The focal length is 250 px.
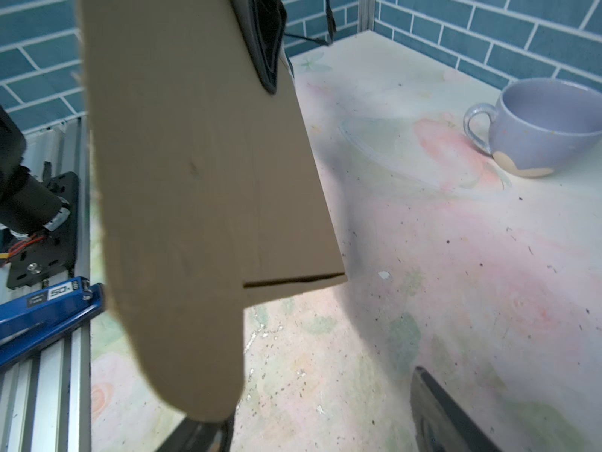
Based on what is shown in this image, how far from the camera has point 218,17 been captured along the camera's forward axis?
0.497ft

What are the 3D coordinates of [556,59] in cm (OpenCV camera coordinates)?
(41.7, -25.5, 39.5)

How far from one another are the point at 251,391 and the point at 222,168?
206mm

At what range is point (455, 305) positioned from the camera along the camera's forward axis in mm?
246

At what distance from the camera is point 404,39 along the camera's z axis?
0.656 meters

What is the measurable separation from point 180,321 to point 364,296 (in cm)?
22.7

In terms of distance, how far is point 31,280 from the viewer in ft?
1.107

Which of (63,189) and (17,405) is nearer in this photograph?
(17,405)

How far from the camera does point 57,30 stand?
51.1 cm

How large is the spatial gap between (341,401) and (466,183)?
30.3 cm

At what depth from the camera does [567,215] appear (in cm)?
28.7

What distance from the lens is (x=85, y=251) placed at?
0.366m

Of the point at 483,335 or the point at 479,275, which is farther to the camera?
the point at 479,275

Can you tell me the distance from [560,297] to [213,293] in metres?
0.331

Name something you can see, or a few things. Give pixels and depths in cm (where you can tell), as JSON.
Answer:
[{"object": "lilac cup", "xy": [545, 125]}, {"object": "box", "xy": [193, 176], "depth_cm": 8.8}]

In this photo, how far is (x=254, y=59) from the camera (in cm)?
17.9

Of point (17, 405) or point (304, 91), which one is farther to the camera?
point (304, 91)

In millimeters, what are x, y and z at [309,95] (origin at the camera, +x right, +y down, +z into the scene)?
(19, -249, 534)
